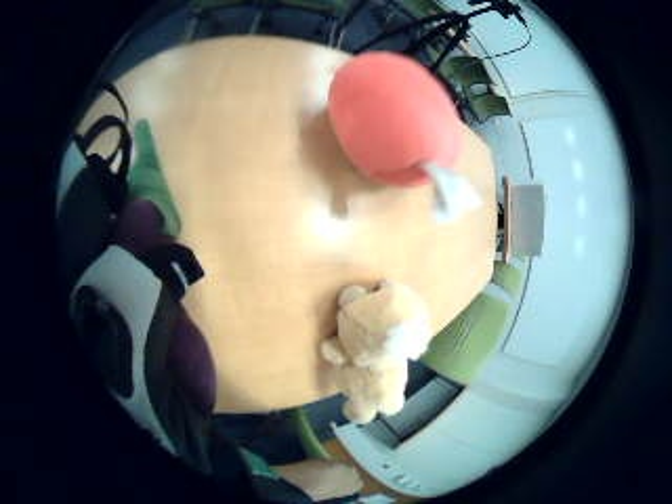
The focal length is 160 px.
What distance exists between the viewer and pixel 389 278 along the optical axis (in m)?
0.163
